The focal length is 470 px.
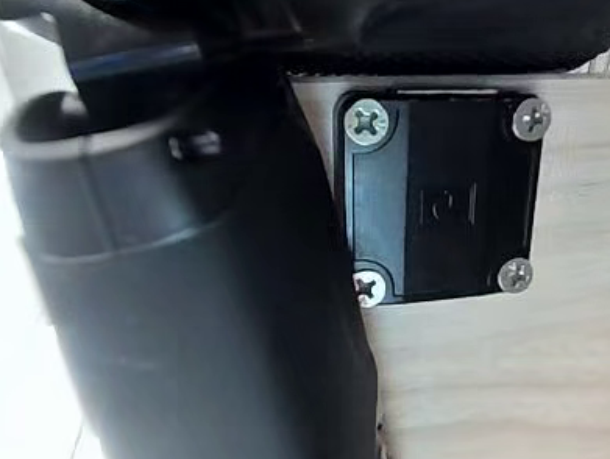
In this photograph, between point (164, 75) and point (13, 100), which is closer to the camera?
point (164, 75)

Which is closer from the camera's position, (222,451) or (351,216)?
(222,451)

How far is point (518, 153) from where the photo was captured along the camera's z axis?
0.280 feet

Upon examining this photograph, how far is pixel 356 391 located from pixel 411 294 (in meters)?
0.026

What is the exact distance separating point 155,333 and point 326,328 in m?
0.023

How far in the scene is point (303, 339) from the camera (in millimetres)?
62

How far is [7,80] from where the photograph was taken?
0.093m

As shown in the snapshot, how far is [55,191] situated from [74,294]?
1.2cm

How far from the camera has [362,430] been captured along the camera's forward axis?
75 millimetres

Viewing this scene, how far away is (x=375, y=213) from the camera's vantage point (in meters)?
0.088

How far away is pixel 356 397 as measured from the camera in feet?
0.245

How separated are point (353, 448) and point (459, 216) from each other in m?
0.046

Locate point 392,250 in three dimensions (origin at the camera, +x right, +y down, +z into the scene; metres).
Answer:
(0.017, 0.004, 0.090)

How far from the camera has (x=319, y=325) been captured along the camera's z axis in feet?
0.213

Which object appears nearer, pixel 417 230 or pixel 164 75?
pixel 164 75

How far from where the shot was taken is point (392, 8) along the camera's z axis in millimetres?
49

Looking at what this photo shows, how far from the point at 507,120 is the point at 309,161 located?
41mm

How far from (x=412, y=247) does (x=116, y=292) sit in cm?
5.5

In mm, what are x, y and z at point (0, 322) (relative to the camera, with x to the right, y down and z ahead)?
(-70, 22, 125)

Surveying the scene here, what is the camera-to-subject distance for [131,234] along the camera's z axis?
2.00 inches

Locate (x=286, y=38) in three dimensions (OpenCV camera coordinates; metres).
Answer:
(-0.002, -0.022, 0.054)
